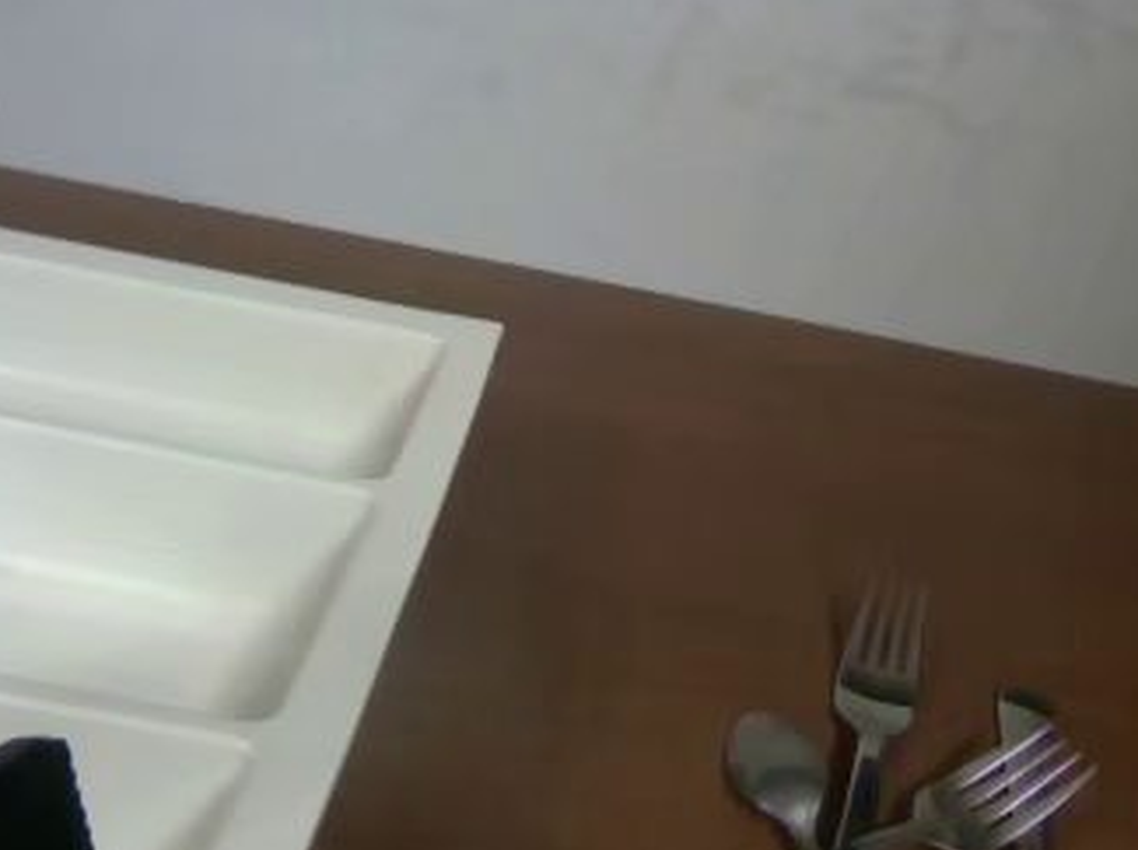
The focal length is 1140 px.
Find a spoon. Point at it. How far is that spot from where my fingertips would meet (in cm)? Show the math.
Where the fingertips would meet: pixel (614, 798), depth ~ 9.5 cm
Spoon: pixel (779, 767), depth ~ 33.2 cm
Ahead = object depth - fingertip depth = 33.2 - 9.5 = 23.7 cm
Right of the fingertips ~ 4.8 cm
Down from the fingertips ~ 7.8 cm
Straight-line distance = sqrt(ahead**2 + right**2 + down**2) = sqrt(23.7**2 + 4.8**2 + 7.8**2) = 25.4 cm
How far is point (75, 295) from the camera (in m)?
0.424
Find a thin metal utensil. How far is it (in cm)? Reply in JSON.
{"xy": [1003, 792], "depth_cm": 34.1}
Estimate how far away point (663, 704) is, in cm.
34.8
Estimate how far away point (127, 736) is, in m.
0.245
